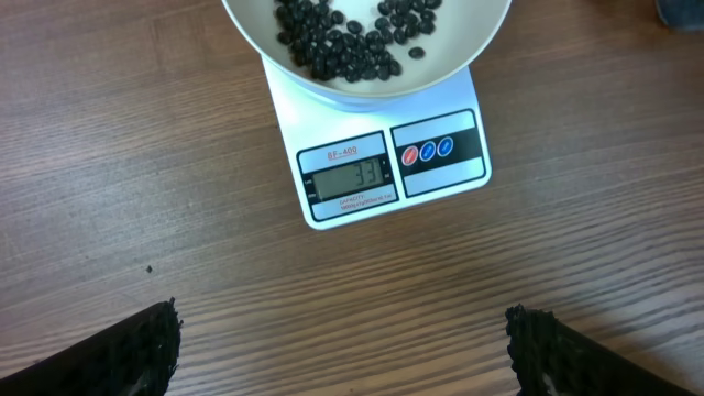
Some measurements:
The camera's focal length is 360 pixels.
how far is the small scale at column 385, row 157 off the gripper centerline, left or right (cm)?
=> Right: 2.5cm.
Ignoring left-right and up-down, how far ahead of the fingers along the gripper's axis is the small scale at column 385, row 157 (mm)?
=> 187mm.
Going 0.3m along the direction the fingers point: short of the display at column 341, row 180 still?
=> No.
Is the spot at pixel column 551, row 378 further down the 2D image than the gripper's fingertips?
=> Yes.
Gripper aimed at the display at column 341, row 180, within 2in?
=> Yes.
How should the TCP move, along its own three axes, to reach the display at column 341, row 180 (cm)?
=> Left: 0.8cm, down: 3.5cm and forward: 17.7cm.
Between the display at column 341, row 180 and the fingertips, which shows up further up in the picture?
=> The display at column 341, row 180.
